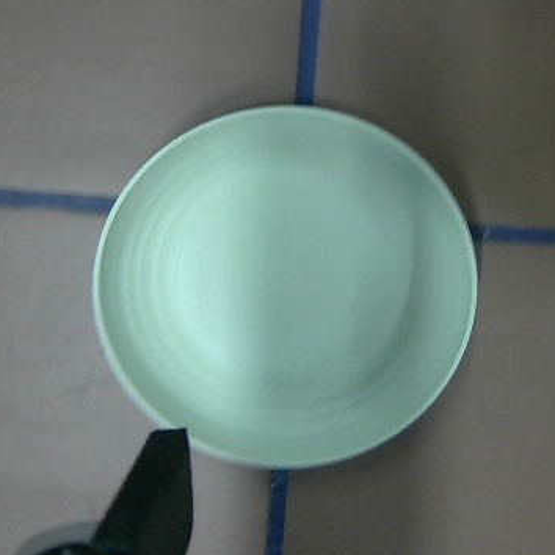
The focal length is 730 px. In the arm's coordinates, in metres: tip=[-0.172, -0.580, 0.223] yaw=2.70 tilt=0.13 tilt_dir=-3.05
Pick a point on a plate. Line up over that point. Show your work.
Plate: pixel (286, 276)
Going straight down, the gripper lands at: (327, 269)
Gap right in the picture: about -0.024 m
Gap up in the picture: about -0.004 m
Picture right, in the arm's axes = (cos(yaw), sin(yaw)) = (cos(2.70), sin(2.70)) = (-0.904, 0.427)
Picture up, in the arm's axes = (-sin(yaw), cos(yaw)) = (-0.427, -0.904)
Move = gap right * picture right + gap up * picture up = -0.024 * (-0.904, 0.427) + (-0.004) * (-0.427, -0.904) = (0.023, -0.007) m
Goal = tip + move = (-0.172, -0.580) + (0.023, -0.007) = (-0.149, -0.587) m
Distance to move = sqrt(0.023^2 + (-0.007)^2) = 0.024 m
Already lined up (within 0.02 m)? 0.024 >= 0.02, so no
